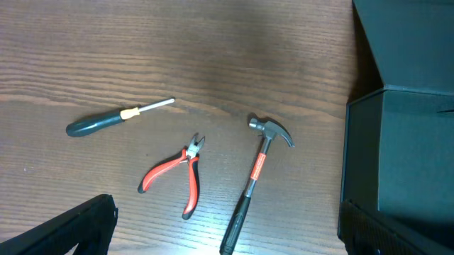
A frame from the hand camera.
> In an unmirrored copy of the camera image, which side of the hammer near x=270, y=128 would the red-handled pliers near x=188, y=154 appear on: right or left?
Left.
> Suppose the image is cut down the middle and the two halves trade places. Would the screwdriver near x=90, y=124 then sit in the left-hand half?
No.
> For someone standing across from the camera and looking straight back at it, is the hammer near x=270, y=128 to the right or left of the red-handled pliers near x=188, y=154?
Left.
